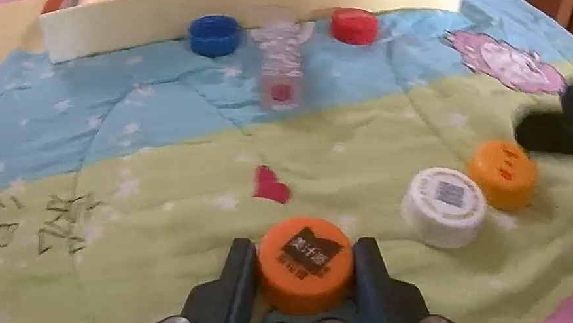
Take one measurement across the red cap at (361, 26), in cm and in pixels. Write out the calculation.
Actual span ≈ 3.0 cm
Edges: (330, 26), (379, 26)
Apparent span = 379 − 330 = 49 px
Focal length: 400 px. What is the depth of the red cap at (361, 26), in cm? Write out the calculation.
Depth = focal length × actual span / apparent span = 400 × 3.0 / 49 = 24.5 cm
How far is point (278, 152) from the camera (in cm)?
16.6
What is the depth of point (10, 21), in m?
0.254
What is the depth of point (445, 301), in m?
0.118
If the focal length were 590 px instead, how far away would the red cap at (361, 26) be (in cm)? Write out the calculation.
Depth = focal length × actual span / apparent span = 590 × 3.0 / 49 = 36.1 cm
